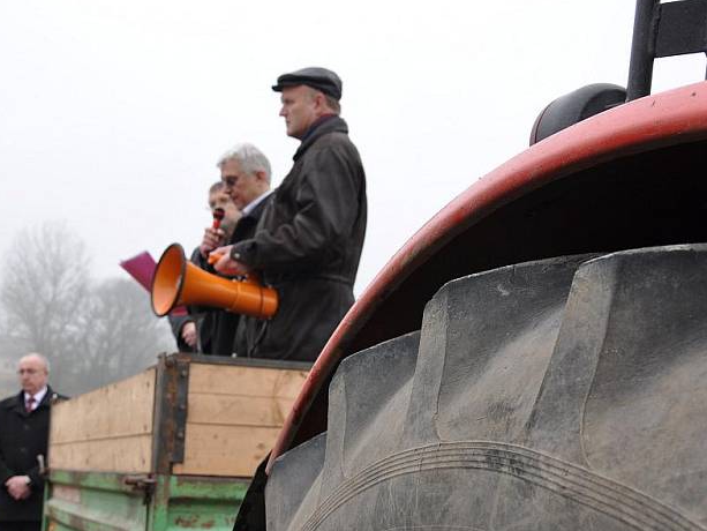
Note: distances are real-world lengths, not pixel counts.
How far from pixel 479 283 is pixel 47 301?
41.5 metres

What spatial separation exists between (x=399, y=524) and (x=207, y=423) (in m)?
2.34

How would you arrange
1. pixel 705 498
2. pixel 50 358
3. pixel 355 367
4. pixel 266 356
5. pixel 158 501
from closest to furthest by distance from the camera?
pixel 705 498 < pixel 355 367 < pixel 158 501 < pixel 266 356 < pixel 50 358

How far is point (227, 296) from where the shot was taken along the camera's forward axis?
421cm

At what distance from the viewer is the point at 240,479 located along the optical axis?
3.47 metres

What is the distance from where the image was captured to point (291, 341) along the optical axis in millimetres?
4189

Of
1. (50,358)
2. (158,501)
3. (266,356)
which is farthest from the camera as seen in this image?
(50,358)

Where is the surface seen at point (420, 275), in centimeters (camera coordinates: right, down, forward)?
(9, 1, 138)

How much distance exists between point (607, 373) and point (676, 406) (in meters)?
0.08

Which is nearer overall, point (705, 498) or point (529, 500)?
point (705, 498)

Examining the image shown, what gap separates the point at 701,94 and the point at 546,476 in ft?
1.16

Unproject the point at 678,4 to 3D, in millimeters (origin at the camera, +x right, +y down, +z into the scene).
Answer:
(476, -382, 1576)

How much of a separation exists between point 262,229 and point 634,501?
142 inches

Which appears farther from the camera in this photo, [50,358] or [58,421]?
[50,358]

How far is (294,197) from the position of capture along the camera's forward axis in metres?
4.28

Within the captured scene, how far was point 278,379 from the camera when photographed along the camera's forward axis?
3563mm

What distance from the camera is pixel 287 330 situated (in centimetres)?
420

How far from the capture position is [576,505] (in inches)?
34.7

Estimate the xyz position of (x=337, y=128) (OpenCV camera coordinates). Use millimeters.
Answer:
(-67, -563, 4437)

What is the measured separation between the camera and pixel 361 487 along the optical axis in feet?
4.10

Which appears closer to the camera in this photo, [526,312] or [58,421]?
[526,312]

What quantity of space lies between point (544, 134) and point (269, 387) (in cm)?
207

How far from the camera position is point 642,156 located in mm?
1053
